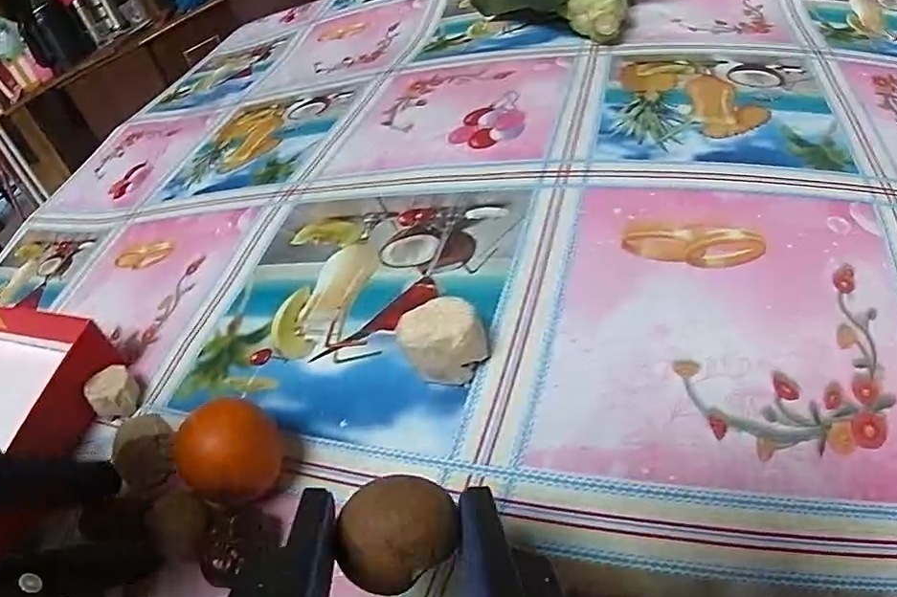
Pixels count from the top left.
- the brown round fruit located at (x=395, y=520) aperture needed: 2.6 centimeters
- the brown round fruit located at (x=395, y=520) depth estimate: 11.1 centimeters
